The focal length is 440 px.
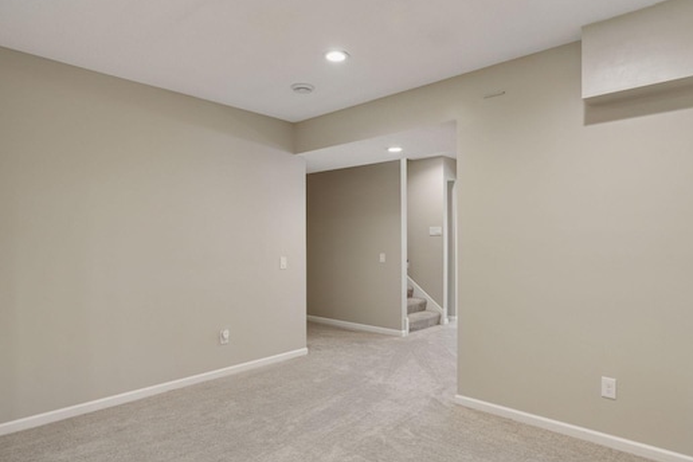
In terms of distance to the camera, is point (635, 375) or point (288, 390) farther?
point (288, 390)

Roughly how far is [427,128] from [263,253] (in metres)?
2.05

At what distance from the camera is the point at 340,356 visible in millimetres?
4783

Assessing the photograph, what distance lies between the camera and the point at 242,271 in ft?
14.1

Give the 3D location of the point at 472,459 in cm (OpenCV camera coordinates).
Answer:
(73, 132, 247)

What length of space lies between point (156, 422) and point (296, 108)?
291 cm

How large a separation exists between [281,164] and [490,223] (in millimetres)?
2386

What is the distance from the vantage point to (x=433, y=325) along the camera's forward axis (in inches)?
250

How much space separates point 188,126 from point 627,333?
12.1 ft

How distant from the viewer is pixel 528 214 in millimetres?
3011

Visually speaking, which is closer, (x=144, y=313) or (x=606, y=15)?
(x=606, y=15)

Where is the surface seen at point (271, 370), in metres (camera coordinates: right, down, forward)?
(-0.73, 1.36, 4.27)

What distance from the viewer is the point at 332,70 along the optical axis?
3329 mm

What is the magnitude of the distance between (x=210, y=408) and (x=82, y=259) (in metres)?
1.45

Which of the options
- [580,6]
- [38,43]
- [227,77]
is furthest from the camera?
[227,77]

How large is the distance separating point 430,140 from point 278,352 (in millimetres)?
2648

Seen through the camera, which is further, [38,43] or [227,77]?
[227,77]

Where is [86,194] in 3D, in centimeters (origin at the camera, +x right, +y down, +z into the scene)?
(-192, -27, 330)

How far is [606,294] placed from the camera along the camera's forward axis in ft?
8.74

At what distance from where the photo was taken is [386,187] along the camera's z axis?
600cm

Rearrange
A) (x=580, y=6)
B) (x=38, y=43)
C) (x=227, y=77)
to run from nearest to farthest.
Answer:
1. (x=580, y=6)
2. (x=38, y=43)
3. (x=227, y=77)

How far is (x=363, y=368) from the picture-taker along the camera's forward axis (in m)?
4.31

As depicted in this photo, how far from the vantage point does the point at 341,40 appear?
286 cm
